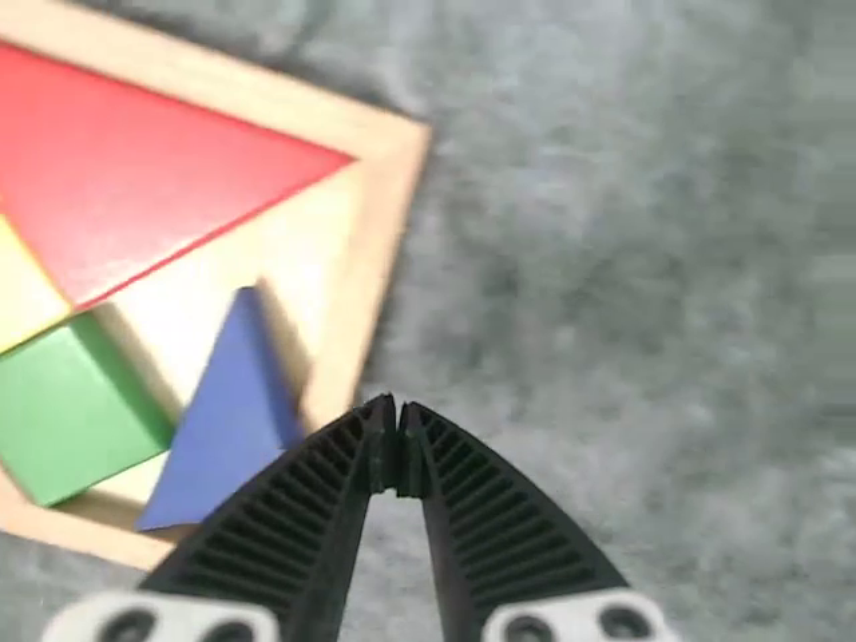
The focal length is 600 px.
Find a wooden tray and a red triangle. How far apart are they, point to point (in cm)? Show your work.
Wooden tray: at (340, 226), depth ~ 13.6 cm
Red triangle: at (123, 174), depth ~ 12.5 cm
Offset across the image ~ 4.4 cm
Depth offset = 13.6 - 12.5 = 1.1 cm
Total distance = sqrt(offset across the image**2 + depth offset**2) = sqrt(4.4**2 + 1.1**2) = 4.5 cm
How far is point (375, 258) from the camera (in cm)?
13.0
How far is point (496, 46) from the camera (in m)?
0.127
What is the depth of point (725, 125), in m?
0.131
